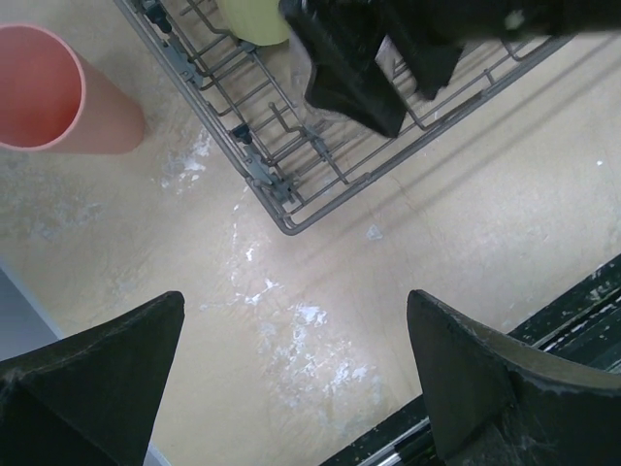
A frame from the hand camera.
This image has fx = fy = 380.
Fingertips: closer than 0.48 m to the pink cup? Yep.
